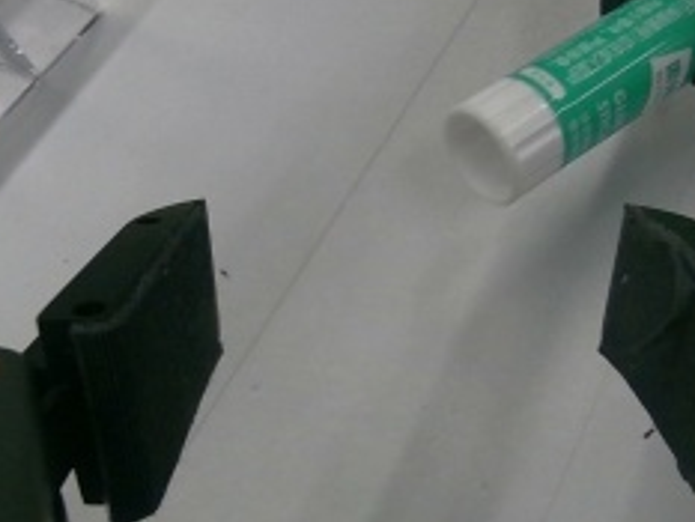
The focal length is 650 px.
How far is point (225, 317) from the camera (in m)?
0.193
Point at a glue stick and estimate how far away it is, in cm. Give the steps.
Position in the image: (520, 129)
Edges: (588, 26), (643, 108)
Size in the image = sqrt((643 - 588)^2 + (108 - 26)^2) = 99 px
Physical size: about 2.2 cm
Depth = focal length * physical size / size in the image = 650 * 2.2 / 99 = 14.4 cm
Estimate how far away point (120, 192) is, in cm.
22.2
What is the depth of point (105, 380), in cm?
7.9
